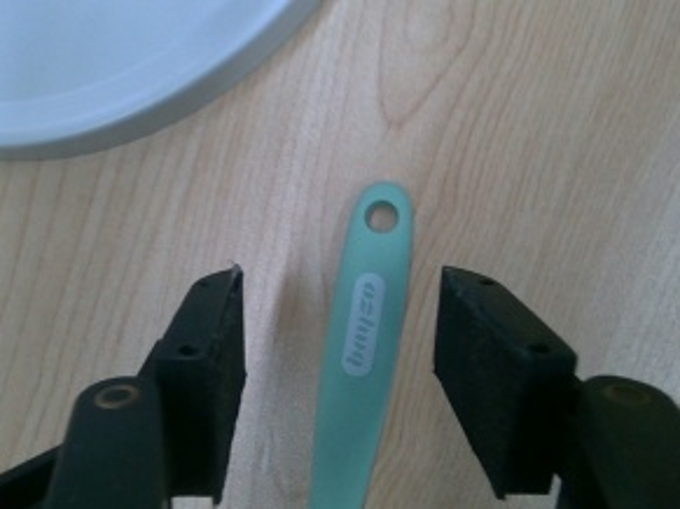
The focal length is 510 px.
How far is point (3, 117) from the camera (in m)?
0.132
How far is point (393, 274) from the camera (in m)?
0.124
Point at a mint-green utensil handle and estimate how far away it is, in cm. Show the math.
Location: (356, 398)
Edge pixels: (320, 366), (391, 379)
Apparent span = sqrt((391 - 320)^2 + (379 - 366)^2) = 72 px
Real span: about 1.8 cm
Distance from the camera = focal length * real span / apparent span = 510 * 1.8 / 72 = 12.8 cm
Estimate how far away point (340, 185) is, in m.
0.129
